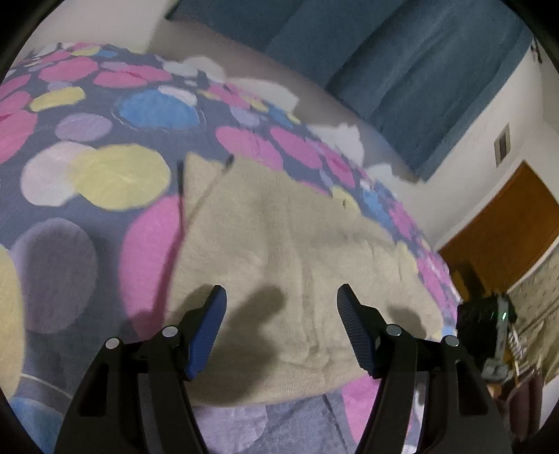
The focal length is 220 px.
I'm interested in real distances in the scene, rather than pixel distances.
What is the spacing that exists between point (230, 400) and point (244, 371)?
0.020 meters

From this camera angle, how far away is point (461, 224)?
5.649 ft

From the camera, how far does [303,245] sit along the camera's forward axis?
0.211m

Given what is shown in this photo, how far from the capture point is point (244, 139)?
33.5 centimetres

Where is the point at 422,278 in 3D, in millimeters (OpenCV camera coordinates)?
(362, 115, 448)

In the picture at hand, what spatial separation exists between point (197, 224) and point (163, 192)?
0.166 feet

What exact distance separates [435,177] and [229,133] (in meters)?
1.382

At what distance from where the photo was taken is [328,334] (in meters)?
0.152

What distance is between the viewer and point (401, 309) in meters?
0.260

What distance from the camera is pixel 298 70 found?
0.505m

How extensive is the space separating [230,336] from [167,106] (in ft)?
1.118

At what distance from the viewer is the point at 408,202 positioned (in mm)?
1258

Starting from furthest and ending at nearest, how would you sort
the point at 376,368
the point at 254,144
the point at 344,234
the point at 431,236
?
the point at 431,236 → the point at 254,144 → the point at 344,234 → the point at 376,368

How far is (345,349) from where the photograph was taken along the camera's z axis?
0.150 m

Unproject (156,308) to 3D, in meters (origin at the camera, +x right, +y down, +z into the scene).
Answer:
(-0.072, 0.044, 0.103)

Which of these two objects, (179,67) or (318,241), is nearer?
(318,241)

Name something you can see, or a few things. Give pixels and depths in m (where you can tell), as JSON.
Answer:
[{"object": "brown door", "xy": [507, 224]}, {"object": "beige knit garment", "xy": [290, 251], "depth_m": 0.192}, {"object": "spotted bedcover", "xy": [105, 217], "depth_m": 0.114}, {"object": "blue curtain", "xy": [402, 70], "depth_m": 0.525}]

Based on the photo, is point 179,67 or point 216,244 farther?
point 179,67
